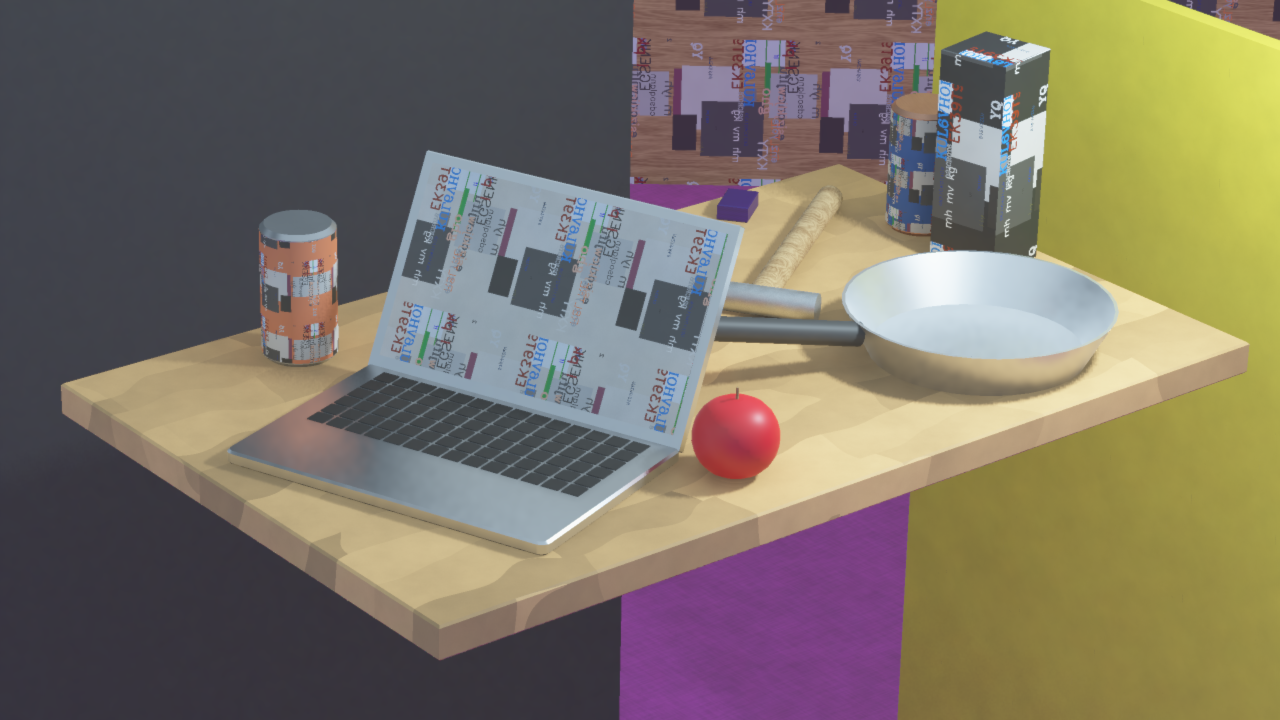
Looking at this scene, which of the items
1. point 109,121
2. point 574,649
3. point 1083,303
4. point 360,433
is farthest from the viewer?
point 574,649

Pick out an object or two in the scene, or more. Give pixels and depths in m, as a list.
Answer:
- can [298, 288]: 3.113 m

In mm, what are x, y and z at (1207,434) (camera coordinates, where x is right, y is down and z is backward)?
(540, 71, -3496)

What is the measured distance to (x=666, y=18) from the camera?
597.5cm

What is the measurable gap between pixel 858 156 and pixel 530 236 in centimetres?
304.2

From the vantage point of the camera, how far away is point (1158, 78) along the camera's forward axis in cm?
343.1

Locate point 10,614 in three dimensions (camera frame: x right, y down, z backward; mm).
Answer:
(-614, 248, -3583)

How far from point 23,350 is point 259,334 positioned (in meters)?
0.38

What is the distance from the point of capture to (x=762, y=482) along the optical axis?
2960 millimetres

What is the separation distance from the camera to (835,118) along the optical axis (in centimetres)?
604.6

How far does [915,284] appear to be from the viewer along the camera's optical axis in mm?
3283

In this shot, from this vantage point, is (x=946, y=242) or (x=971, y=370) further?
(x=946, y=242)

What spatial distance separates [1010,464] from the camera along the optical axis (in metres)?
3.73

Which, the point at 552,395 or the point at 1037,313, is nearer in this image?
the point at 552,395

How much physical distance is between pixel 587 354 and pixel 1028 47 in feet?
1.85

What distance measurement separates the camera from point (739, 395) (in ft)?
9.69

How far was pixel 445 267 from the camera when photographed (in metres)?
3.11

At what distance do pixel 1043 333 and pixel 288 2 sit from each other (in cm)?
82.8
